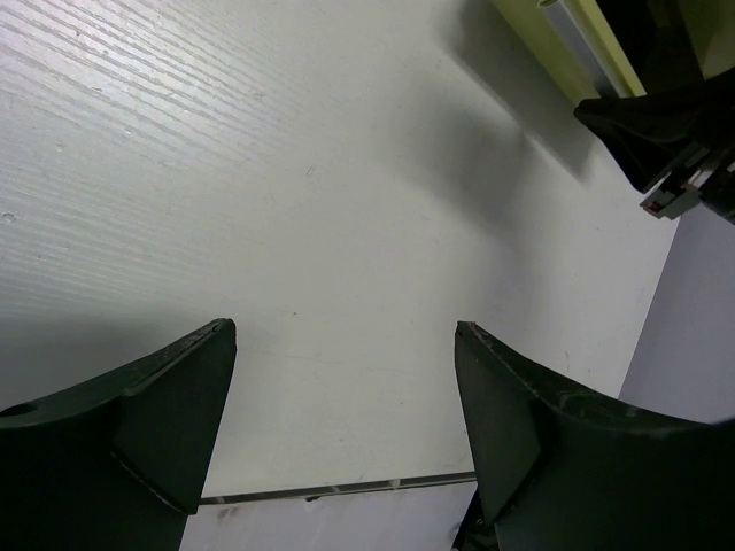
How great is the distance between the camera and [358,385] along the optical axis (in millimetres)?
324

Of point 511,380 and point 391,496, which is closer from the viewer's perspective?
point 511,380

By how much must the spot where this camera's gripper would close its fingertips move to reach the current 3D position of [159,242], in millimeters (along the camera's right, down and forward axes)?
(-91, -35, 66)

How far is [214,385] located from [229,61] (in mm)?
162

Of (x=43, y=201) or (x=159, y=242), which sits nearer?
(x=43, y=201)

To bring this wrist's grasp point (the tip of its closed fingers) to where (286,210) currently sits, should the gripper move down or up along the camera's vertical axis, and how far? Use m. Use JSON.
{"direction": "up", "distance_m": 0.056}

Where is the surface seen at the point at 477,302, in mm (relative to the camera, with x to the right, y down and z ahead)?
(103, 20, 392)

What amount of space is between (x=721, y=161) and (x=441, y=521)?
0.375m

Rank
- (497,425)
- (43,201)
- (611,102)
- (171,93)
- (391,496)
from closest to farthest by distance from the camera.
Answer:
(497,425) < (43,201) < (171,93) < (611,102) < (391,496)

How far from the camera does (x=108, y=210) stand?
0.199m

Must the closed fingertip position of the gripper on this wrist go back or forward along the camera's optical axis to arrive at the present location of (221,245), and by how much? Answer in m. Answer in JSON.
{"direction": "forward", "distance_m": 0.086}

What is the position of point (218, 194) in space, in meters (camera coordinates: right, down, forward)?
(-0.071, -0.043, 0.228)

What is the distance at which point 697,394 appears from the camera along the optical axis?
65.4 cm

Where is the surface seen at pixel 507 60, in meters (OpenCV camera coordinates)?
(0.114, -0.169, 0.343)

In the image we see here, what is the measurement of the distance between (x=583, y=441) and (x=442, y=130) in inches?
11.28

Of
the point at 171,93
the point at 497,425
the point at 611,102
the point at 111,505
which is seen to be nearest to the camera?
the point at 111,505

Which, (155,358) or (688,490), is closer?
(688,490)

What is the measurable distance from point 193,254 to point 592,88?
31.9 cm

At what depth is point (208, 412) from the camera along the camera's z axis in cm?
12.4

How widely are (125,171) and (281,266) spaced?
0.095m

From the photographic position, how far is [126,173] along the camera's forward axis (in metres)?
0.200

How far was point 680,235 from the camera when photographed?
699 mm

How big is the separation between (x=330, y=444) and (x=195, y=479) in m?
0.215

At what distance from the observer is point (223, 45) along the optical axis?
21.3 cm

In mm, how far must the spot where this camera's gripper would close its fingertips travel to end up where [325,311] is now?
141

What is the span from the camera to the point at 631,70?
0.295 metres

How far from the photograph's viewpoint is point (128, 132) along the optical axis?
0.197 metres
